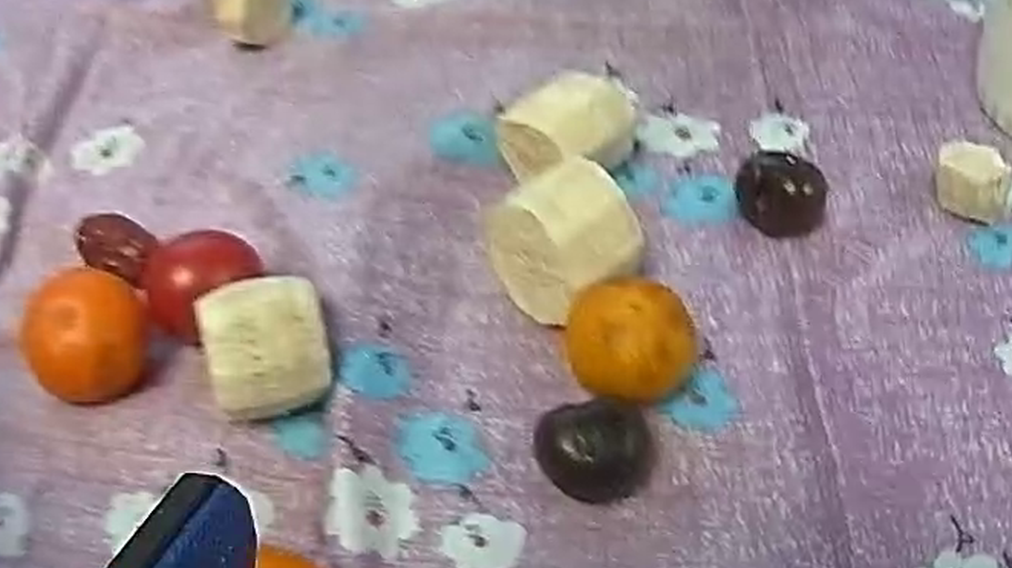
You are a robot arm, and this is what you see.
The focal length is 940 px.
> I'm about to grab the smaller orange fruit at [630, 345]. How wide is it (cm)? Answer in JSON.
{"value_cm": 3}
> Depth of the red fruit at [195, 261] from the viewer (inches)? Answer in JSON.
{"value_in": 9}
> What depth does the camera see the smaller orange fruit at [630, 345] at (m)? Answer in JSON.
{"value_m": 0.22}
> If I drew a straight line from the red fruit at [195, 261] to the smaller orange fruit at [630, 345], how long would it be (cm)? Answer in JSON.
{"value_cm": 11}
